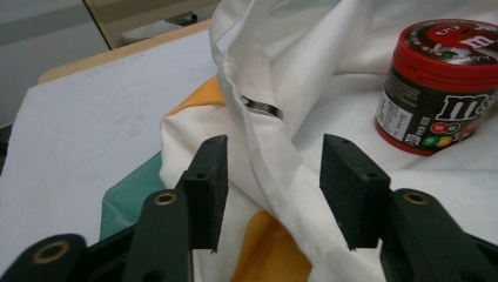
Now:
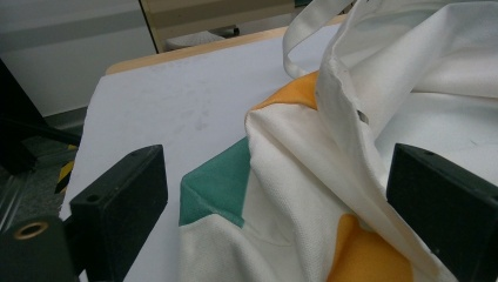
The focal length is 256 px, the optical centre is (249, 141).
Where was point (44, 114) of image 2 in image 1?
out of view
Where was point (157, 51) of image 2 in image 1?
[110, 47]
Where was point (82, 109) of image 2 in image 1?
hidden
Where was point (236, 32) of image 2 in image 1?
[194, 19]
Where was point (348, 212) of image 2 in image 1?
[264, 208]
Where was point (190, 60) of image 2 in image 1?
[127, 60]
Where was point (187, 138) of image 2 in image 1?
[120, 146]
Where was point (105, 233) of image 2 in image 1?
on the gripper
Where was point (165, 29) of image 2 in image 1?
[114, 23]
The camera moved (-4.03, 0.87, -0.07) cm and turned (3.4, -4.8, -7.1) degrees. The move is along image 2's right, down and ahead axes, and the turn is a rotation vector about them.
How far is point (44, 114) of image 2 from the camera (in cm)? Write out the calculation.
Same point in image 1: out of view, so can't triangulate
Depth: about 130.2 cm
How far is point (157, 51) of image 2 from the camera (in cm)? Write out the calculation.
Same point in image 1: (110, 47)
Lens distortion: small
Corrected for the turn = (110, 47) rotated by (-3.4, 4.8, 7.1) degrees = (150, 53)
Parallax in x = 150 - 157 = -7 px, too small to triangulate
Depth: about 131.2 cm
